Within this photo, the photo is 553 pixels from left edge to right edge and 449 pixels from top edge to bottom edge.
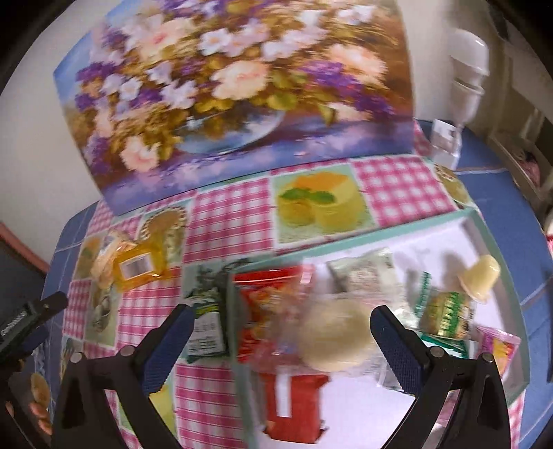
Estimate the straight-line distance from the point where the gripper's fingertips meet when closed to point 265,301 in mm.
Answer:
35

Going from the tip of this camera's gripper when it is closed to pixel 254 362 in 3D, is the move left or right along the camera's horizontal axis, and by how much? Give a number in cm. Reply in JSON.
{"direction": "left", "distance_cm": 2.1}

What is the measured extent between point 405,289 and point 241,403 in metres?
0.185

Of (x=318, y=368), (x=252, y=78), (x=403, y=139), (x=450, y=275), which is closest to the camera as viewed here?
(x=318, y=368)

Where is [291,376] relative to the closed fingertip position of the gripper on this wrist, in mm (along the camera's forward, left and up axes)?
(2, -7, -60)

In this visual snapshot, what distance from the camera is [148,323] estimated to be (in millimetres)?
222

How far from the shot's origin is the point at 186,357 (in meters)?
0.192

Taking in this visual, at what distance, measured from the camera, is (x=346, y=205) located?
0.246 m

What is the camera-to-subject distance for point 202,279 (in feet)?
0.780

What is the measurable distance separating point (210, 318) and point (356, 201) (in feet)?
0.693

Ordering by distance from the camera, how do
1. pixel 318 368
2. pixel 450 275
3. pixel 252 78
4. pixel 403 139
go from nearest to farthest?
pixel 318 368, pixel 450 275, pixel 252 78, pixel 403 139

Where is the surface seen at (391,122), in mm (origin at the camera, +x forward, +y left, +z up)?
(240, -161, 176)

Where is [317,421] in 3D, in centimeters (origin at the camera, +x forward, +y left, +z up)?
(11.6, -2.8, -13.4)

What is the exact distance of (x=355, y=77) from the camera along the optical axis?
20.2 cm

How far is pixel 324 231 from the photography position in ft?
0.768

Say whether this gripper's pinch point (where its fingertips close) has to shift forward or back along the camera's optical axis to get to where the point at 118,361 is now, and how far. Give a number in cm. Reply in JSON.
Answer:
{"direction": "back", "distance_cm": 7.7}

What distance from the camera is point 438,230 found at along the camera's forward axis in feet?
0.641

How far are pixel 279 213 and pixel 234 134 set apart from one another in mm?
132

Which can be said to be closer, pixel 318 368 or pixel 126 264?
pixel 318 368

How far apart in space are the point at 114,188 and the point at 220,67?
29.9 cm

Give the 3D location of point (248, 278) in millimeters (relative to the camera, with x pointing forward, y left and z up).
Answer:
(189, 28, -32)

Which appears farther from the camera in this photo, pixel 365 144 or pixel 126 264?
pixel 365 144

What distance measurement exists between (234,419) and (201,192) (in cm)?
31.7

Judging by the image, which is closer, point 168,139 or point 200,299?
point 200,299

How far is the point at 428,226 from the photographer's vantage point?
7.35 inches

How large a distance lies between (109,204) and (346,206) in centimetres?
45.4

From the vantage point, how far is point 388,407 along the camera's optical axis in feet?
0.416
